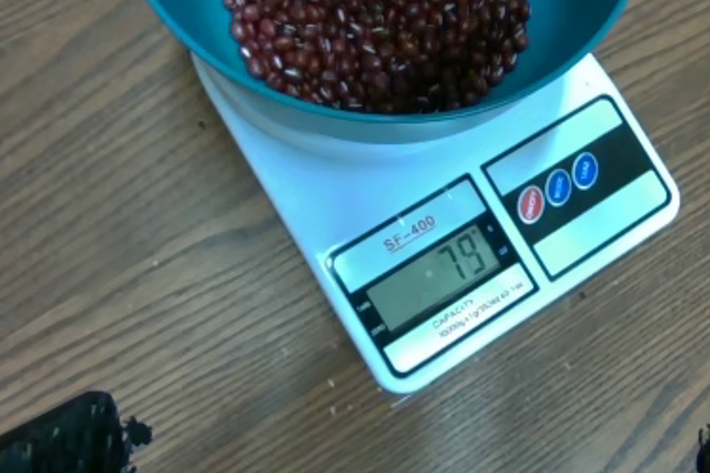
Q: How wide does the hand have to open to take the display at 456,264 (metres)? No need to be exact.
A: 0.02 metres or so.
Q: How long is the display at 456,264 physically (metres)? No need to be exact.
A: About 0.05 metres.
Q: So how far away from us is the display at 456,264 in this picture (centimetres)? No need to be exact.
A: Close to 25 centimetres.
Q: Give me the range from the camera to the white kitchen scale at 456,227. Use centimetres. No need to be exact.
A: Depth: 25 centimetres.
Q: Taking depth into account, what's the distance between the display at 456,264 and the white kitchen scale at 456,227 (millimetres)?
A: Best guess: 15 millimetres.
